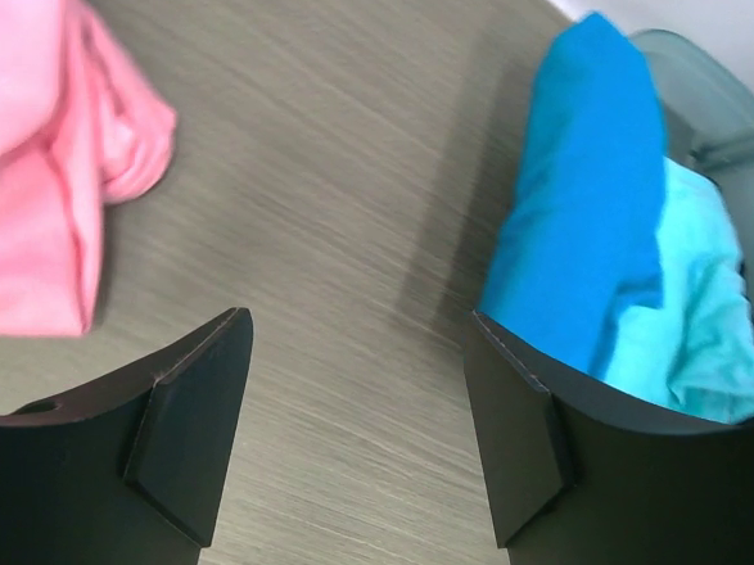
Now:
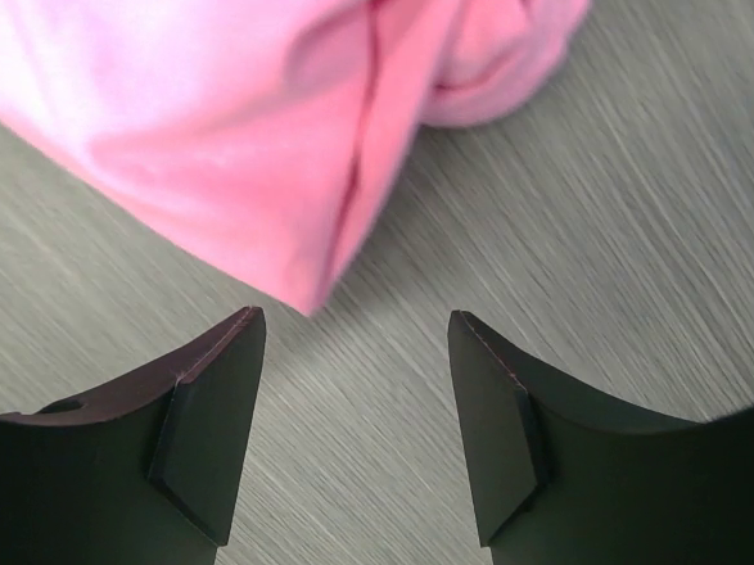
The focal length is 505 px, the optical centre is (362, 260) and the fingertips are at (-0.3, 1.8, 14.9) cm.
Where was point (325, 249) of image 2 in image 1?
[74, 288]
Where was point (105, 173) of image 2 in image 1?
out of view
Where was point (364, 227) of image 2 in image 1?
[96, 269]
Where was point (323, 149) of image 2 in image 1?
[48, 231]
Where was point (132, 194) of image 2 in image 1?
out of view
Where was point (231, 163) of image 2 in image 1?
out of view
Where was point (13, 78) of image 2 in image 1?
out of view
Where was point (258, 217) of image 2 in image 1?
[23, 284]
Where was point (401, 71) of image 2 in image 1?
[77, 175]
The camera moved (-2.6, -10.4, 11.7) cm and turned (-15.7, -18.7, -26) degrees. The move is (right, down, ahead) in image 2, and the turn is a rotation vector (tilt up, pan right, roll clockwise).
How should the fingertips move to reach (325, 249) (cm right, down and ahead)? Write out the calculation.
Same point in image 1: (74, 288)
Lens distortion: small
Corrected for the turn = (74, 288) rotated by (15.7, 18.7, 26) degrees = (296, 69)
Shift in y = 69 - 249 = -180 px
Pixels from centre = 69 - 260 = -191 px
Depth = (focal length * move down - pixels from centre * move ahead) / shift = (505 * (-10.4) - (-191) * 11.7) / (-180) = (-5252 - (-2234.7)) / (-180) = -3017.3 / (-180) = 16.8 cm
Right of the camera = (x - centre x) * depth / focal length = (325 - 362) * 16.8 / 505 = -1.2 cm
Down from the camera = (y - centre y) * depth / focal length = (249 - 260) * 16.8 / 505 = -0.4 cm
From the fingertips = (right, down, depth) - fingertips = (-1.2, -0.4, 16.8) - (-0.3, 1.8, 14.9) = (-0.9, -2.2, 1.9) cm
Is that point where the fingertips would close? no
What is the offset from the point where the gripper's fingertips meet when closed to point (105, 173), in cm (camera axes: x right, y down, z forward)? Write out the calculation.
Same point in image 1: out of view, so can't triangulate
Depth ~ 14.8 cm
Right of the camera = (x - centre x) * depth / focal length = (105 - 362) * 14.8 / 505 = -7.5 cm
Down from the camera = (y - centre y) * depth / focal length = (173 - 260) * 14.8 / 505 = -2.5 cm
From the fingertips = (right, down, depth) - fingertips = (-7.5, -2.5, 14.8) - (-0.3, 1.8, 14.9) = (-7.2, -4.3, -0.1) cm
Is that point where the fingertips would close? no
